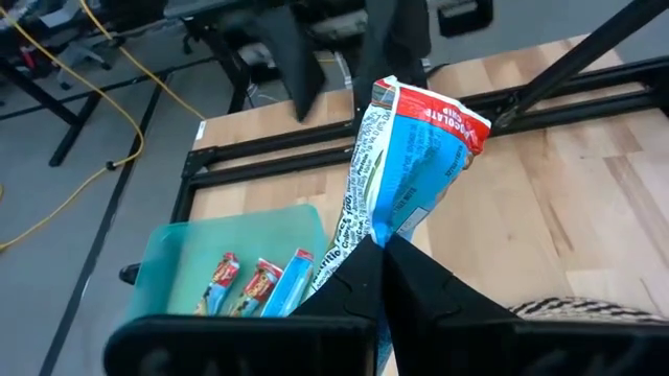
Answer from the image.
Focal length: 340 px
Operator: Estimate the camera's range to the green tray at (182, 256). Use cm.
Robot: 51.1 centimetres
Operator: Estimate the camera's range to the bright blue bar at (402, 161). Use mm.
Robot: 99 millimetres
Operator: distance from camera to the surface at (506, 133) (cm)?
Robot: 48.6 centimetres
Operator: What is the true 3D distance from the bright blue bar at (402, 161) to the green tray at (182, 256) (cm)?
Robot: 49.6 centimetres
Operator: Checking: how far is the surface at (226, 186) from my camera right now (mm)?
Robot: 582 millimetres
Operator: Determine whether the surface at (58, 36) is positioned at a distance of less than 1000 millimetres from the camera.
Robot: No
